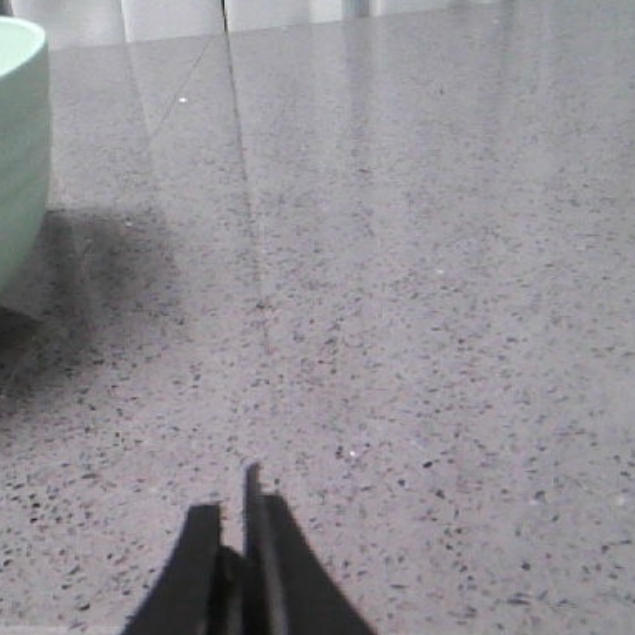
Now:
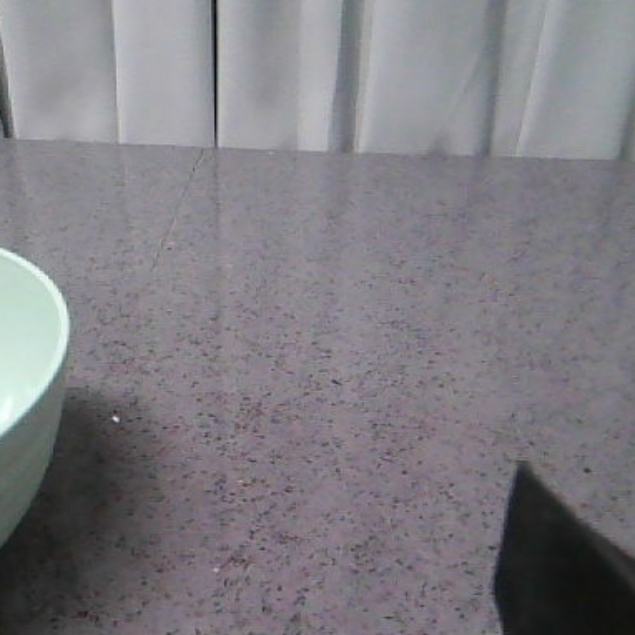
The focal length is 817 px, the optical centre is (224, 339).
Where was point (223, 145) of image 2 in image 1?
[234, 29]
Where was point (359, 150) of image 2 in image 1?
[376, 13]
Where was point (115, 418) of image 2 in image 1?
[128, 223]
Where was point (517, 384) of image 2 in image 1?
[566, 150]
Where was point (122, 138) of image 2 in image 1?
[129, 37]
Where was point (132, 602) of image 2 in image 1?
[151, 349]
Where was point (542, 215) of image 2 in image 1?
[579, 33]
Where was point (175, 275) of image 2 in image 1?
[188, 120]
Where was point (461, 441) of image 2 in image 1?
[507, 196]
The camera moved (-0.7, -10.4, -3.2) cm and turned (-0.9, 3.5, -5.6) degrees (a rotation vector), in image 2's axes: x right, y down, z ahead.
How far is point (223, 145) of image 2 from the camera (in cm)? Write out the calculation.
Match in image 1: (234, 29)
Lens distortion: small
Corrected for the turn = (234, 29) rotated by (0.9, -3.5, 5.6) degrees = (215, 14)
Shift in y = 14 - 145 = -131 px
Pixels from centre = 14 - 339 = -325 px
Depth = (focal length · move down - pixels from centre · move ahead) / shift = (817 · (-10.4) - (-325) · (-3.2)) / (-131) = (-8496.8 - 1040) / (-131) = -9536.8 / (-131) = 72.8 cm
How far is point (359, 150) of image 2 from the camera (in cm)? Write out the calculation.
Match in image 1: (376, 13)
Lens distortion: small
Corrected for the turn = (376, 13) rotated by (0.9, -3.5, 5.6) degrees = (357, 16)
Shift in y = 16 - 150 = -134 px
Pixels from centre = 16 - 339 = -323 px
Depth = (focal length · move down - pixels from centre · move ahead) / shift = (817 · (-10.4) - (-323) · (-3.2)) / (-134) = (-8496.8 - 1033.6) / (-134) = -9530.4 / (-134) = 71.1 cm
